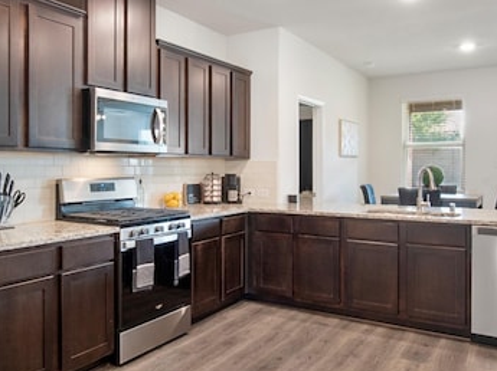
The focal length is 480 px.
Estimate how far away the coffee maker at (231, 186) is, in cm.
503.5
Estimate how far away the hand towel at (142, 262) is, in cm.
311.4
